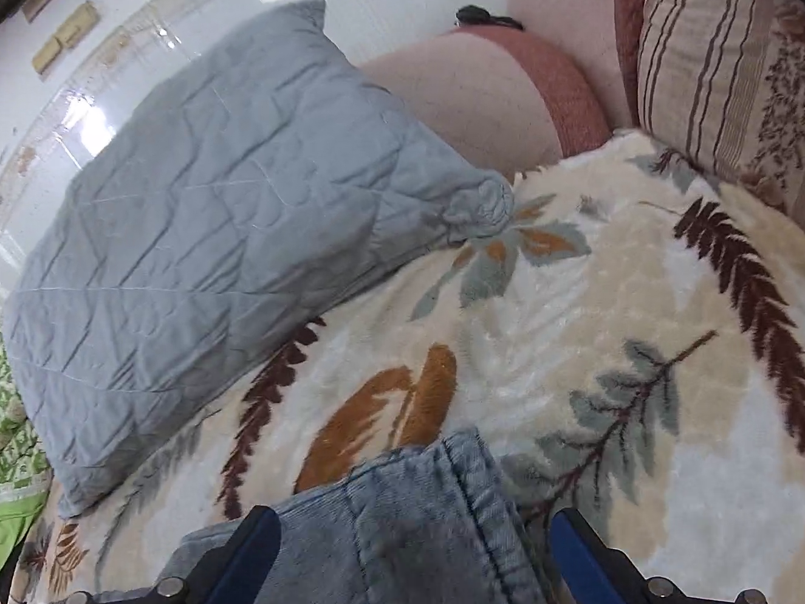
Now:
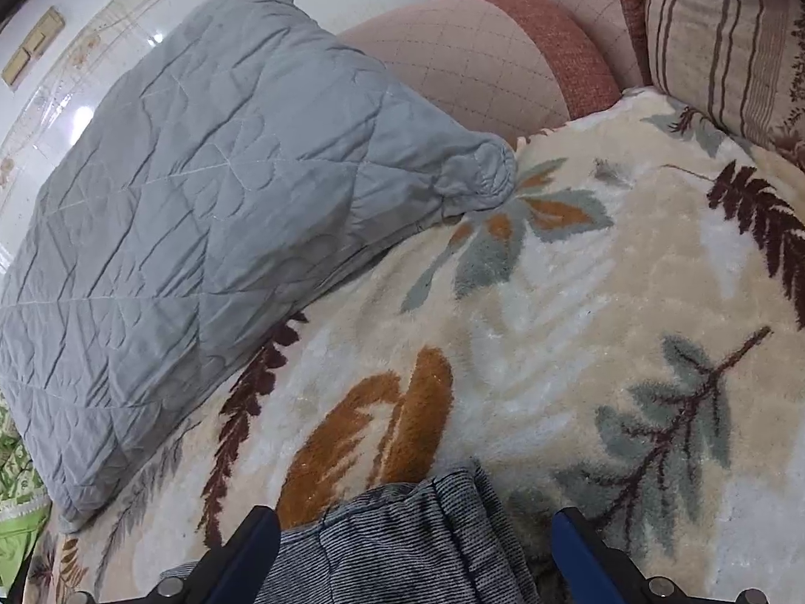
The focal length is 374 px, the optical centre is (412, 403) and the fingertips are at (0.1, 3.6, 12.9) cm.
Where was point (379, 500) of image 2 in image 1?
[399, 455]
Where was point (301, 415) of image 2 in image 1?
[324, 400]
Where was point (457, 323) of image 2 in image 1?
[461, 326]
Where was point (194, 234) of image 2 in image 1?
[234, 239]
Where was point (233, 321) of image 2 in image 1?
[261, 319]
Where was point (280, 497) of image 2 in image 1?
[303, 468]
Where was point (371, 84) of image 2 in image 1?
[396, 122]
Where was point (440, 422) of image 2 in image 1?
[447, 401]
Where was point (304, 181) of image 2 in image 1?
[336, 202]
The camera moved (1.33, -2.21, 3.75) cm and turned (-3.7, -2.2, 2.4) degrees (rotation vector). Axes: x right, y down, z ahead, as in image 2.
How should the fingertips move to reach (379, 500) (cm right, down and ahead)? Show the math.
Match in image 1: (399, 455)
Lens distortion: small
Without the rotation = (399, 455) rotated by (3.7, 2.2, -2.4) degrees = (415, 431)
Parallax in y = 431 - 500 = -69 px
Pixels from centre = 431 - 403 = 28 px
Depth = (focal length * move down - pixels from centre * move ahead) / parallax = (374 * (-2.21) - 28 * 3.75) / (-69) = (-826.54 - 105) / (-69) = -931.54 / (-69) = 13.5 cm
Right of the camera = (x - centre x) * depth / focal length = (379 - 412) * 13.5 / 374 = -1.2 cm
Down from the camera = (y - centre y) * depth / focal length = (500 - 403) * 13.5 / 374 = 3.5 cm
From the fingertips = (right, down, depth) - fingertips = (-1.2, 3.5, 13.5) - (0.1, 3.6, 12.9) = (-1.3, -0.1, 0.6) cm
Between the fingers? maybe
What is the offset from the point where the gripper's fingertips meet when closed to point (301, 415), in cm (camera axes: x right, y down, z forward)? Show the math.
Match in image 1: (324, 400)
Lens distortion: small
Without the rotation = (324, 400) rotated by (3.7, 2.2, -2.4) degrees = (338, 379)
Parallax in x = 338 - 301 = 37 px
Pixels from centre = 338 - 412 = -74 px
Depth = (focal length * move right - pixels from centre * move ahead) / parallax = (374 * 1.33 - (-74) * 3.75) / 37 = (497.42 - (-277.5)) / 37 = 774.92 / 37 = 20.9 cm
Right of the camera ~ -6.4 cm
Down from the camera ~ 0.7 cm
From the fingertips = (right, down, depth) - fingertips = (-6.4, 0.7, 20.9) - (0.1, 3.6, 12.9) = (-6.5, -2.9, 8.0) cm
Between the fingers? no
